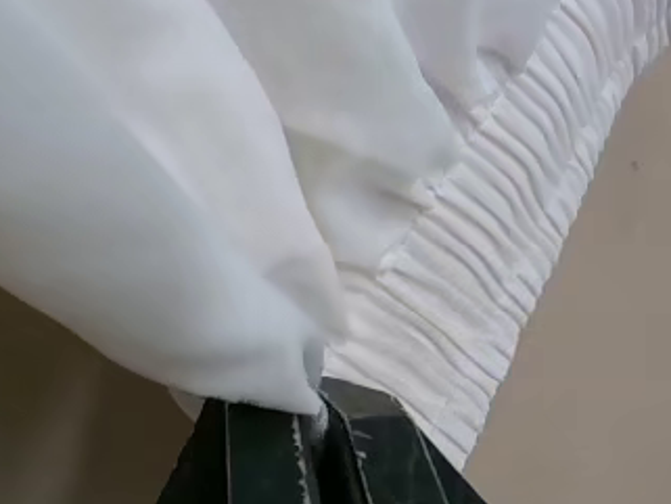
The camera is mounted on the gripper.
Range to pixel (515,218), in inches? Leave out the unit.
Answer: 5.1
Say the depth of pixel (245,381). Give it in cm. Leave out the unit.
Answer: 7.3
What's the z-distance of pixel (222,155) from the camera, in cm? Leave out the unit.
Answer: 8.7
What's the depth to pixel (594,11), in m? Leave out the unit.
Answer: 0.143
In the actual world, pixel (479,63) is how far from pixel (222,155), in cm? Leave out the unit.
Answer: 5.1
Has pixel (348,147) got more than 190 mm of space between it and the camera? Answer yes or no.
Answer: no
